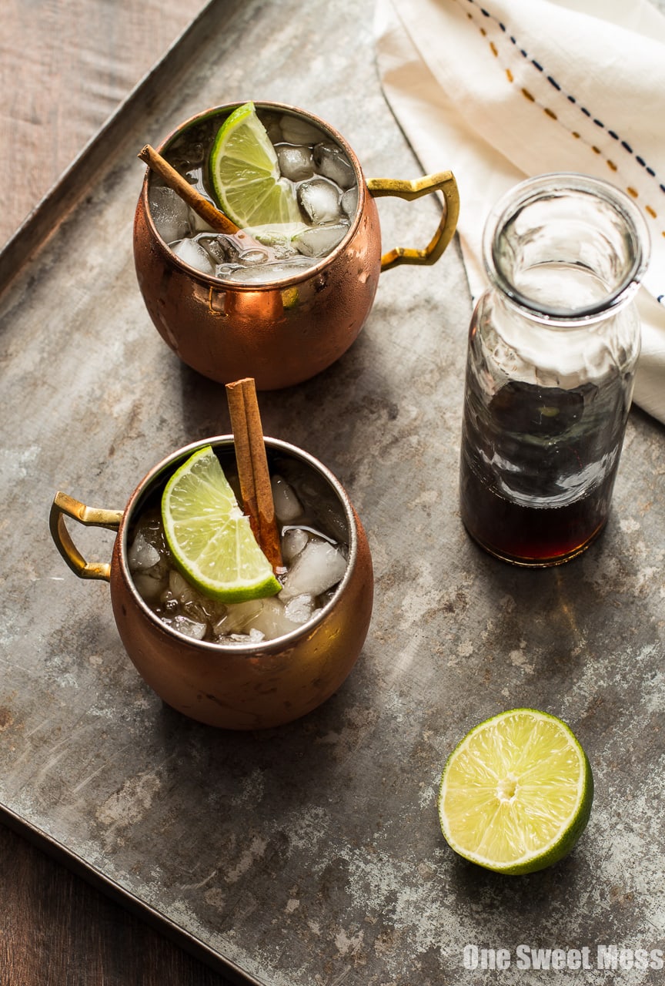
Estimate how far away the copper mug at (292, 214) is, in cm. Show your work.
Edges: (133, 229), (456, 229)
Physical size ≈ 11.1 cm
Size in pixels = 456 - 133 = 323 px
Focal length ≈ 1990 px
Depth = focal length × physical size / size in pixels = 1990 × 11.1 / 323 = 68.4 cm
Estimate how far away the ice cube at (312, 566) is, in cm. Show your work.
Edges: (328, 543), (284, 602)
Physical size ≈ 2.4 cm
Size in pixels = √((328 - 284)² + (602 - 543)²) = 74 px
Depth = focal length × physical size / size in pixels = 1990 × 2.4 / 74 = 64.5 cm
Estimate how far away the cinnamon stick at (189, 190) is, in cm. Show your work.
Edges: (141, 150), (232, 234)
Physical size ≈ 4.2 cm
Size in pixels = √((232 - 141)² + (234 - 150)²) = 124 px
Depth = focal length × physical size / size in pixels = 1990 × 4.2 / 124 = 67.4 cm
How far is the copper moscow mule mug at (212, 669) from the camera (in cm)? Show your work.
Edges: (57, 550), (370, 552)
Physical size ≈ 10.0 cm
Size in pixels = √((370 - 57)² + (552 - 550)²) = 313 px
Depth = focal length × physical size / size in pixels = 1990 × 10.0 / 313 = 63.6 cm
